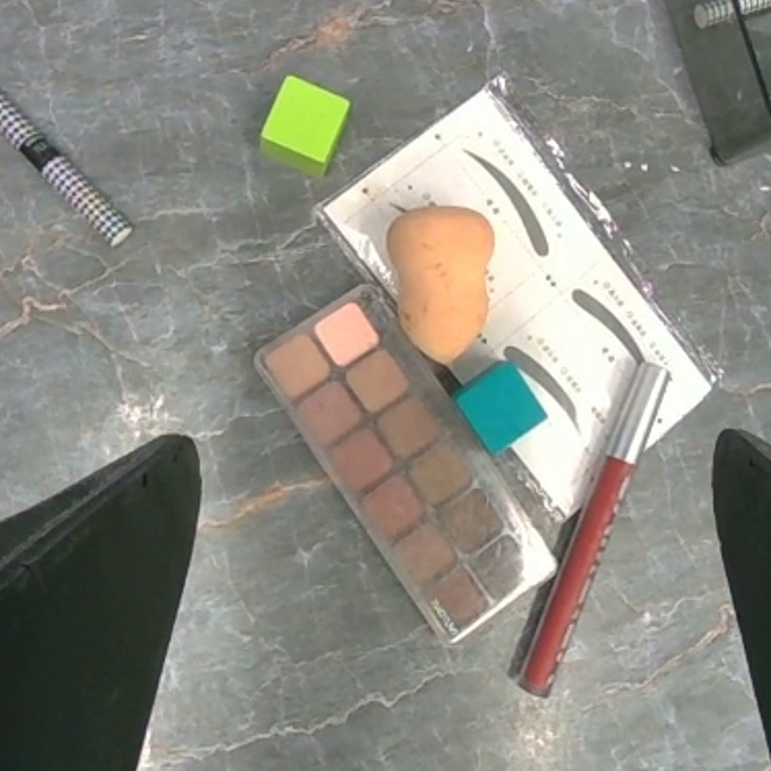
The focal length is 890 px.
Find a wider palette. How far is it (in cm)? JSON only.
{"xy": [343, 370], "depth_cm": 32.9}
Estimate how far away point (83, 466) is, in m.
0.312
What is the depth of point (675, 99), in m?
0.371
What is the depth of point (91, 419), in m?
0.313
